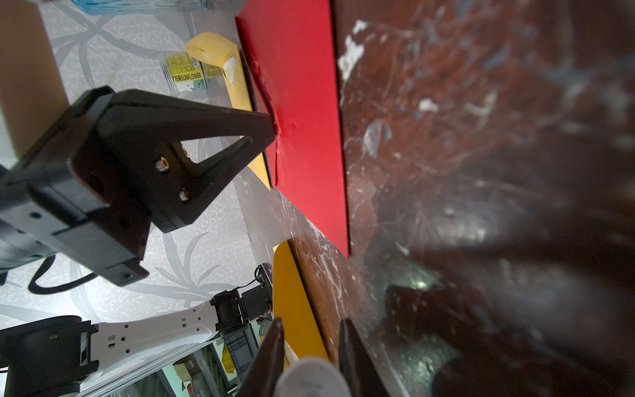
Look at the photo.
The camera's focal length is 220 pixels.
### How far back from the lens is the surface at 361,238?
(1) 8.7 cm
(2) 4.4 cm
1

### the surface at 171,268 or the surface at 221,131 nearer to camera
(1) the surface at 221,131
(2) the surface at 171,268
1

### I want to know how far the surface at 129,42 is from the camera.
(1) 7.3 cm
(2) 61.5 cm
(3) 30.3 cm
(4) 14.9 cm
2

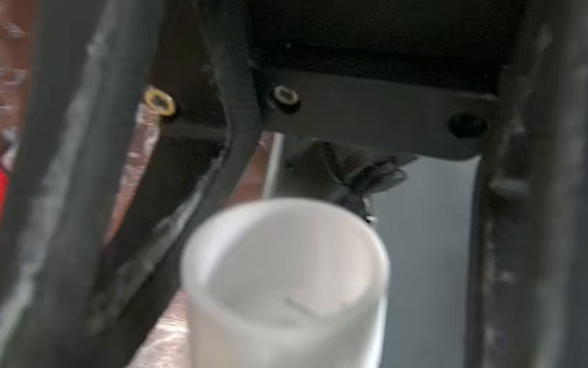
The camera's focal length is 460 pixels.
### How far back from the lens is the surface at 406,125?
(1) 10.0 cm
(2) 17.9 cm
1

### I want to know how far the surface at 266,64 is from the camera.
(1) 14.6 cm
(2) 6.7 cm
(3) 9.9 cm
(4) 21.6 cm
3

